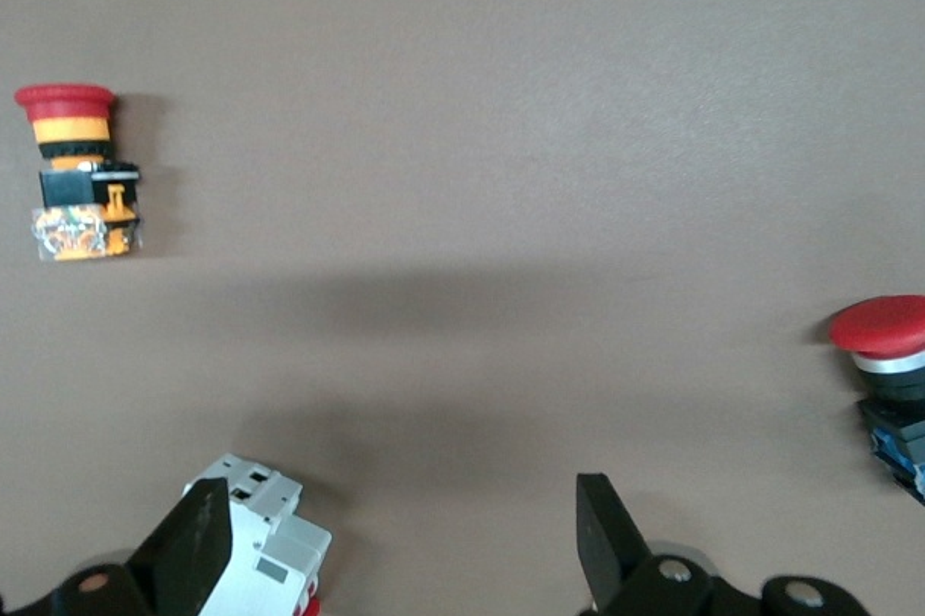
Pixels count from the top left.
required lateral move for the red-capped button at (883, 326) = right
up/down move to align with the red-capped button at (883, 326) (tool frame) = 0.033 m up
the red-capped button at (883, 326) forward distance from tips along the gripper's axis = 0.055 m
